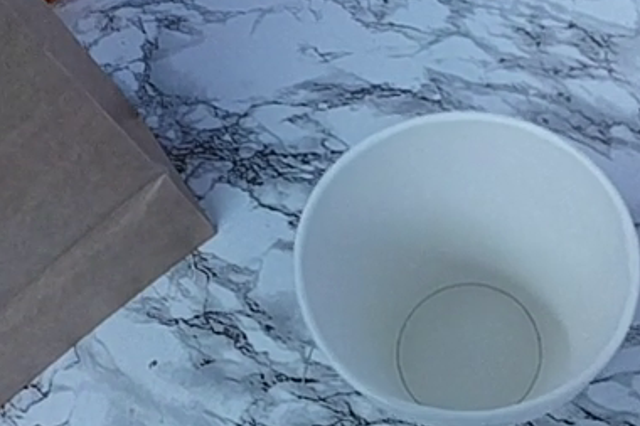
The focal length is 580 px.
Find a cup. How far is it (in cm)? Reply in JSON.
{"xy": [430, 224], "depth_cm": 19.3}
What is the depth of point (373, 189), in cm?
16.7
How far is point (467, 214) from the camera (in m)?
0.19
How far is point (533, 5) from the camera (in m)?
0.32
